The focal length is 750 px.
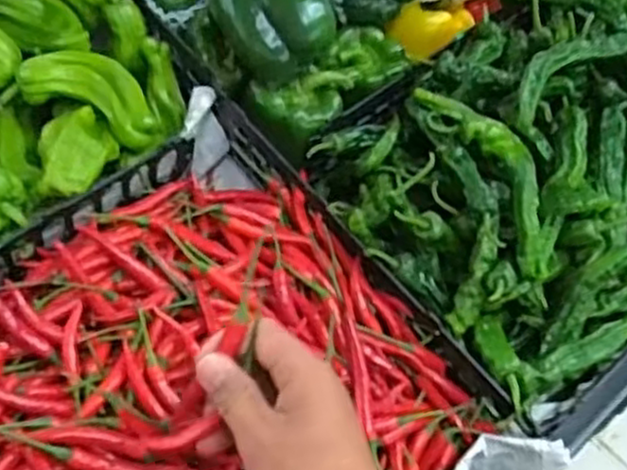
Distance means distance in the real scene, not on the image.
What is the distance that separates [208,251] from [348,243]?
4.49 inches

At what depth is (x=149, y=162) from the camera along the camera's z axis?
22.94 inches

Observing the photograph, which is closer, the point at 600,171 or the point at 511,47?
the point at 600,171

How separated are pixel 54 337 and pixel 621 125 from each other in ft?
1.603

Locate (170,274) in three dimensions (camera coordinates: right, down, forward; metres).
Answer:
(-0.104, 0.029, 0.540)

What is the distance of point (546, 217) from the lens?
1.962 ft

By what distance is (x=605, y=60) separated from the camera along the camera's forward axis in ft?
2.139

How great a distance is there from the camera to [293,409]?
0.385m

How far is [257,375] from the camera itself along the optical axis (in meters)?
0.413

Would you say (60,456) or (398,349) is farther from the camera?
(398,349)

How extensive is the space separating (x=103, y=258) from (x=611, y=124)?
431mm

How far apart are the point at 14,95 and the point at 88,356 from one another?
247 millimetres

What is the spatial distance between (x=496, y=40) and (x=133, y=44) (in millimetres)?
326

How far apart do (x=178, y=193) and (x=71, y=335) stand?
0.537ft

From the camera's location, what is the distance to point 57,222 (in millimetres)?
566

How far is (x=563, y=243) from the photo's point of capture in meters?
0.614

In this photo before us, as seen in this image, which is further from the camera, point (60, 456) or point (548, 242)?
point (548, 242)

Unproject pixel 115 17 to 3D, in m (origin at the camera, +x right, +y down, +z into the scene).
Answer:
(-0.171, -0.188, 0.650)

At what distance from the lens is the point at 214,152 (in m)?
0.687

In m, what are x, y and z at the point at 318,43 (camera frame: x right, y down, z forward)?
(0.003, -0.155, 0.615)

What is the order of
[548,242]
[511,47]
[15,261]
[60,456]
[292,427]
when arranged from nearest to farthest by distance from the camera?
[292,427]
[60,456]
[15,261]
[548,242]
[511,47]

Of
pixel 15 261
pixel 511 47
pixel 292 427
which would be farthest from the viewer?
pixel 511 47

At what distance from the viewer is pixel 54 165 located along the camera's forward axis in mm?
542
